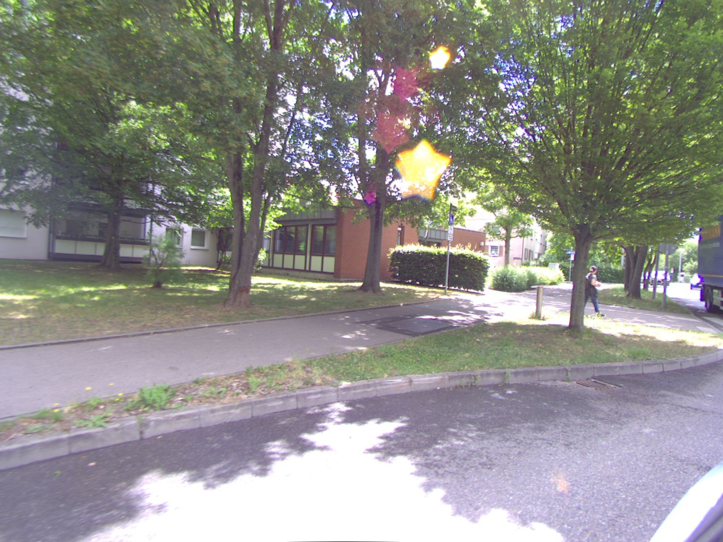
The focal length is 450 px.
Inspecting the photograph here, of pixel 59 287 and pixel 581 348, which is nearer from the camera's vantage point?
pixel 581 348

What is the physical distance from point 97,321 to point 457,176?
423 inches

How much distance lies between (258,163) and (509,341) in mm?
5335

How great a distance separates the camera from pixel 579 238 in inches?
367

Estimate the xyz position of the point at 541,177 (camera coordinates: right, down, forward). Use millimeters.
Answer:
(3301, -1655, 8364)

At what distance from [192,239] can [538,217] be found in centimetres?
2488

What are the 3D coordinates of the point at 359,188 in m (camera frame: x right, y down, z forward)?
(-0.03, -1.69, 9.45)

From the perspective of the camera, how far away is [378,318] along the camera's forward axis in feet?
31.8

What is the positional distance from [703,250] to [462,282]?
37.8 ft

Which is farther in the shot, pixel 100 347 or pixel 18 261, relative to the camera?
pixel 18 261

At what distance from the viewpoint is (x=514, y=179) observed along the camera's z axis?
33.6 ft

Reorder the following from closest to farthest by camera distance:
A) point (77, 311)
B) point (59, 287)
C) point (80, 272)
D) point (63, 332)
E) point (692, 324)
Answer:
point (63, 332) < point (77, 311) < point (59, 287) < point (692, 324) < point (80, 272)

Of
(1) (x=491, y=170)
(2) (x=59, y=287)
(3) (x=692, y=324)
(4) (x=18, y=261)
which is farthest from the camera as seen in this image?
(4) (x=18, y=261)

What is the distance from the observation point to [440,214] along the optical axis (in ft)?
62.9

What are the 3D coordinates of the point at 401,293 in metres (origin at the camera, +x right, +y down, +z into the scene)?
(1.37, 0.74, 15.57)

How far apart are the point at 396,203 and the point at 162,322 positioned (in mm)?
9734

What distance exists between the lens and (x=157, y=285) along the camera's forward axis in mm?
13491

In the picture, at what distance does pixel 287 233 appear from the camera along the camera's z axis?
85.8ft

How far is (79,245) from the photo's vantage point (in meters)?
23.7

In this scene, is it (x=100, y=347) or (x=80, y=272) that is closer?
(x=100, y=347)

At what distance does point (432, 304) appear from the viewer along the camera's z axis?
42.8ft

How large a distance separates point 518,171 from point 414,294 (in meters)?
7.24

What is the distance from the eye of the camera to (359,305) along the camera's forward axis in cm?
1224
